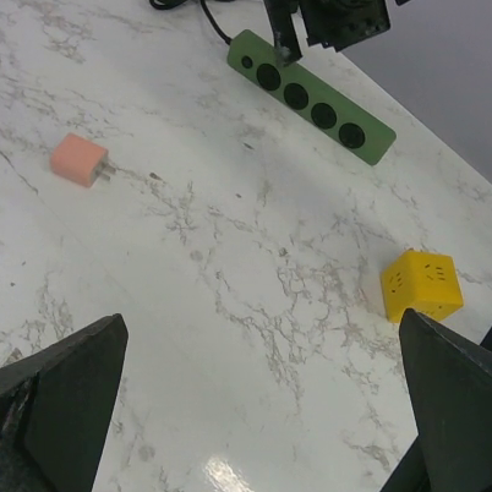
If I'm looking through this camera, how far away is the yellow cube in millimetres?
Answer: 486 millimetres
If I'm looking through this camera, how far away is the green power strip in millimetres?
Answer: 621 millimetres
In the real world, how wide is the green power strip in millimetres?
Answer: 51 millimetres
